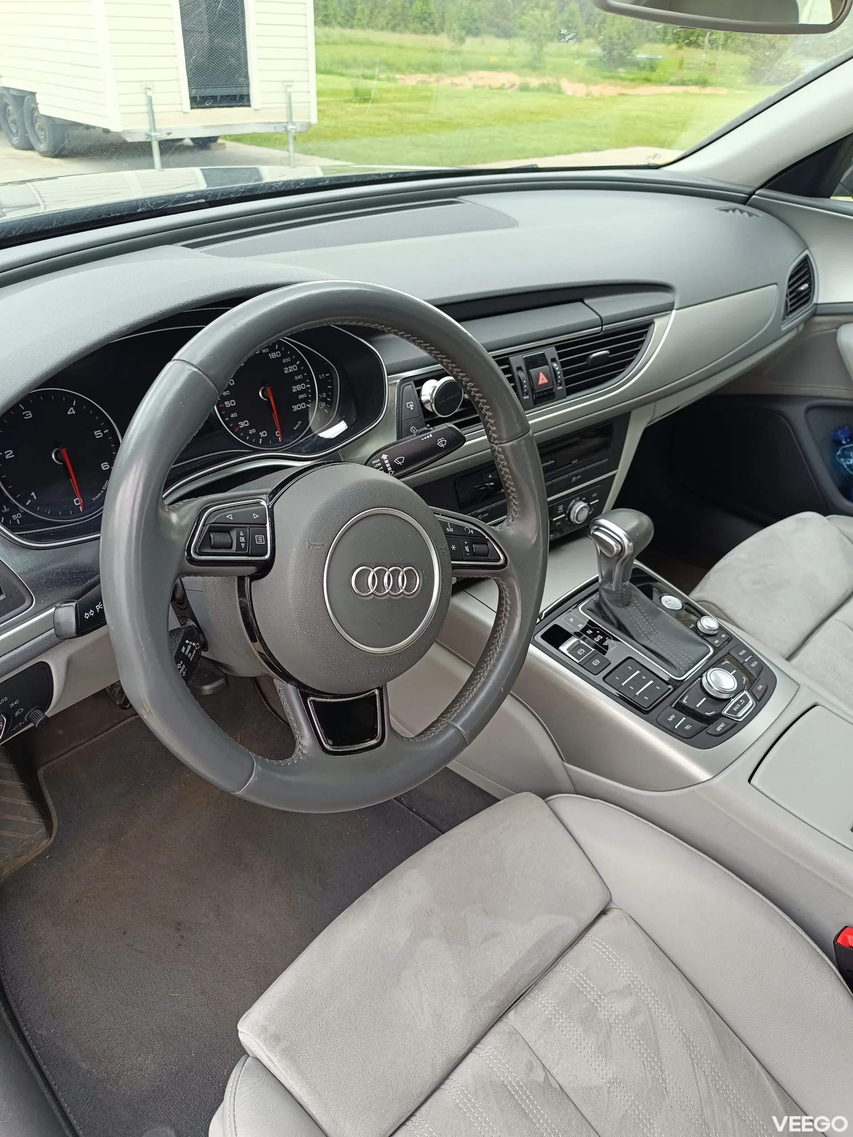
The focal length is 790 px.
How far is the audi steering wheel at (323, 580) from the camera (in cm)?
58.9
